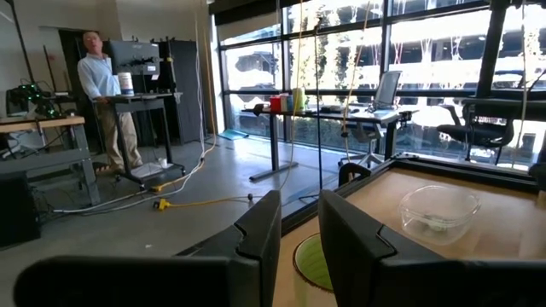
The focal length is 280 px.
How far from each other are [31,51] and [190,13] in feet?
8.94

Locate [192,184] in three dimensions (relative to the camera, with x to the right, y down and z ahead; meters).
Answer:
(-0.930, 0.319, 3.086)

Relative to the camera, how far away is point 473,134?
2.27 m

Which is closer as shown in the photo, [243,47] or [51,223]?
[51,223]

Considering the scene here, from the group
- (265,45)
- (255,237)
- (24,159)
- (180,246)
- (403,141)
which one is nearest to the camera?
(255,237)

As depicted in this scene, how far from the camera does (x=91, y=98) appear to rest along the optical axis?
106.52 inches

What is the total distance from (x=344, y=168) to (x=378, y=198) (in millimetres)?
159

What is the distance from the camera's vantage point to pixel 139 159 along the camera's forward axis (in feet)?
10.71

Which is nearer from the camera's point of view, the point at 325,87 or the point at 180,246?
the point at 180,246

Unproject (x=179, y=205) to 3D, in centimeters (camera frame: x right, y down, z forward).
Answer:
(-89.7, 46.6, 257.7)

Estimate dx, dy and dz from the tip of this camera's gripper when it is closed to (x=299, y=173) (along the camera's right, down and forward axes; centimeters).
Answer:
(26.6, 18.4, 312.3)

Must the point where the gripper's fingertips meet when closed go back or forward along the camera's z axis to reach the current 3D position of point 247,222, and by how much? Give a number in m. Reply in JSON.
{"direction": "back", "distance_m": 0.032}

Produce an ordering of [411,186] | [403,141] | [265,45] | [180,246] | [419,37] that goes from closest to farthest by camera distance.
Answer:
1. [411,186]
2. [180,246]
3. [419,37]
4. [403,141]
5. [265,45]

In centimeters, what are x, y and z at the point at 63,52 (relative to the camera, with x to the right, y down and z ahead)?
(-381.9, -187.1, 491.2)

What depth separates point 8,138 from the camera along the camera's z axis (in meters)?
3.12

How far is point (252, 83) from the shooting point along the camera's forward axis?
4.81 m

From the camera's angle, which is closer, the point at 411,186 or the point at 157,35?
the point at 411,186

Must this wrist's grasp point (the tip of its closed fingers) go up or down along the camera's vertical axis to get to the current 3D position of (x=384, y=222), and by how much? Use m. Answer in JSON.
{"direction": "down", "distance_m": 0.100}

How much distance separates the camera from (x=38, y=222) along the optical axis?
217.0 cm

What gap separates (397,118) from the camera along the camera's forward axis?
86.34 inches

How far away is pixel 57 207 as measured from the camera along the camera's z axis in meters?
2.57

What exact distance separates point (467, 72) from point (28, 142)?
4.64 m

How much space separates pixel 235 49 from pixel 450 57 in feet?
11.19

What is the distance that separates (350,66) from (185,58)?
2562 millimetres

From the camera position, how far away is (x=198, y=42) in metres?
4.87

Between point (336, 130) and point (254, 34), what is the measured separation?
2.23m

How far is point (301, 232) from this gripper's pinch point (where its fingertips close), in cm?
37.6
